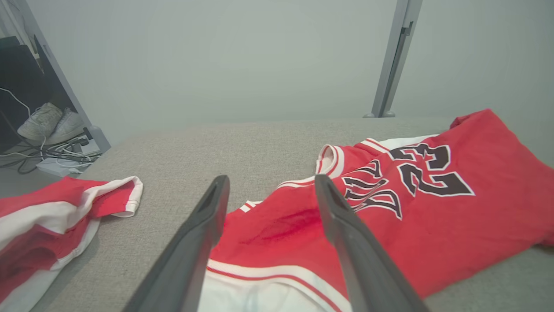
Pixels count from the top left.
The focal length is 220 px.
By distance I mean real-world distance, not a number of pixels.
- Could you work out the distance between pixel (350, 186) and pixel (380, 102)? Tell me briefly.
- About 0.584 m, straight-line.
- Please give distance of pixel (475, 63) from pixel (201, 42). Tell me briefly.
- 0.805 m
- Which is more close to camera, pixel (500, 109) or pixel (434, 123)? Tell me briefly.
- Pixel (434, 123) is closer to the camera.
